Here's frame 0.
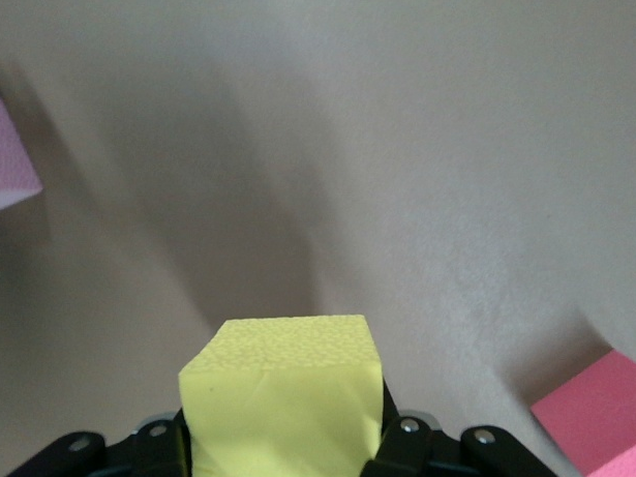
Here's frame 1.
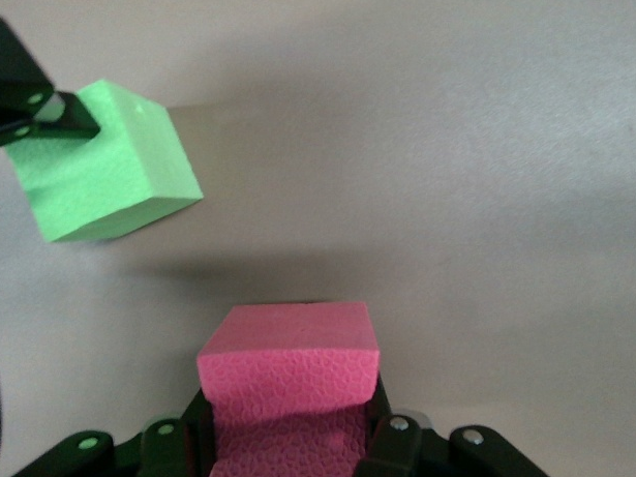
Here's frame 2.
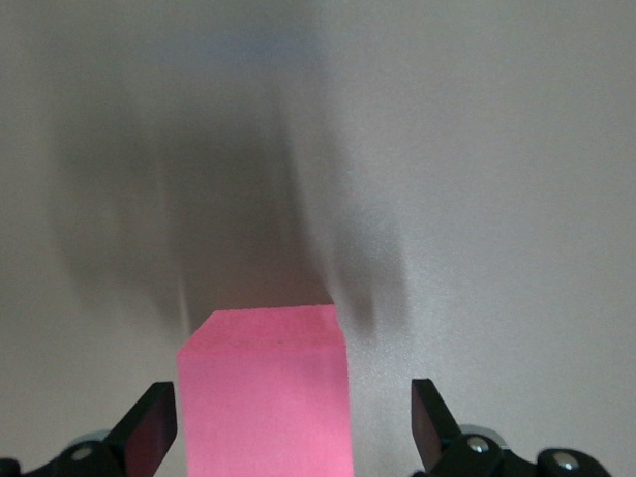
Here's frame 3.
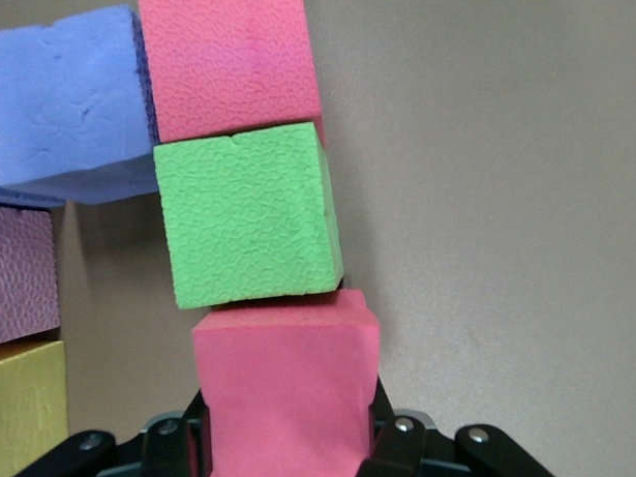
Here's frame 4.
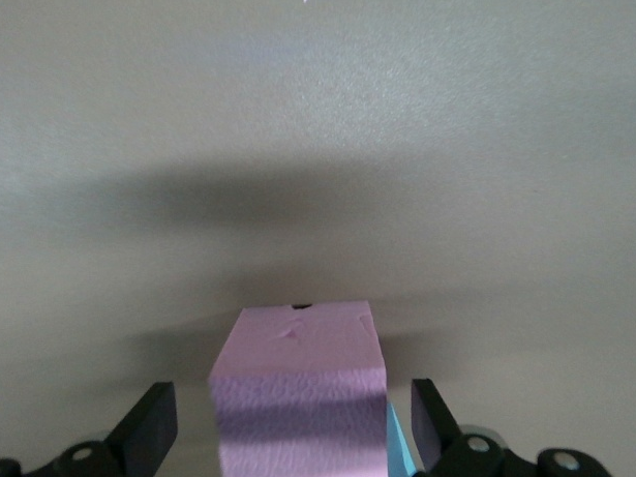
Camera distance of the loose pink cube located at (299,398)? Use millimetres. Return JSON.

{"answer_mm": 132}

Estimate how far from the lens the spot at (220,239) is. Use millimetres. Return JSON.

{"answer_mm": 181}

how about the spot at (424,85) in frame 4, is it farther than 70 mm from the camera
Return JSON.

{"answer": true}

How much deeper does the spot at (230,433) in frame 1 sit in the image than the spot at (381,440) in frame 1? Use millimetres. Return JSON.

{"answer_mm": 26}

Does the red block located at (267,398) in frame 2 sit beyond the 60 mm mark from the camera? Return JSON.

{"answer": true}

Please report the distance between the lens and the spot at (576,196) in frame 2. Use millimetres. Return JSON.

{"answer_mm": 195}

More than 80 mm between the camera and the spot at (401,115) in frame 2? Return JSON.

{"answer": true}

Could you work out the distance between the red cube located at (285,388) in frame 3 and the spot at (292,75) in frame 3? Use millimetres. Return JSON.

{"answer_mm": 105}

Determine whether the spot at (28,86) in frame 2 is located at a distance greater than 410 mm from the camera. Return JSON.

{"answer": false}

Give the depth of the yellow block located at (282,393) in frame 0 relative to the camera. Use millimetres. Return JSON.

{"answer_mm": 116}

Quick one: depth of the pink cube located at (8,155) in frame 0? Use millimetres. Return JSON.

{"answer_mm": 226}

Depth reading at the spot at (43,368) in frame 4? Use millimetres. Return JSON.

{"answer_mm": 196}

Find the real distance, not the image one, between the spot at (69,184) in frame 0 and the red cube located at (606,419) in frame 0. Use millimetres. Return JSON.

{"answer_mm": 323}

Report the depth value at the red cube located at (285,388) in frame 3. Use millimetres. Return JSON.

{"answer_mm": 122}

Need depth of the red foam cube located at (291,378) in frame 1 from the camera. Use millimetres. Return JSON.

{"answer_mm": 128}

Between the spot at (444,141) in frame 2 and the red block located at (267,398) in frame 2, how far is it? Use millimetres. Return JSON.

{"answer_mm": 139}

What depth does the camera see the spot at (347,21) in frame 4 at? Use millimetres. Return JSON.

{"answer_mm": 160}

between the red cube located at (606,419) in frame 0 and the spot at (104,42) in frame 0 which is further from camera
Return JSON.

{"answer": "spot at (104,42) in frame 0"}

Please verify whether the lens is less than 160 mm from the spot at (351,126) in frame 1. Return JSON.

{"answer": false}

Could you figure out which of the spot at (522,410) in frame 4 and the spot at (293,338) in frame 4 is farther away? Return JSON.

{"answer": "spot at (522,410) in frame 4"}

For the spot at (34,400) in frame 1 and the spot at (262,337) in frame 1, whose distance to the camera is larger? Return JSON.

{"answer": "spot at (34,400) in frame 1"}

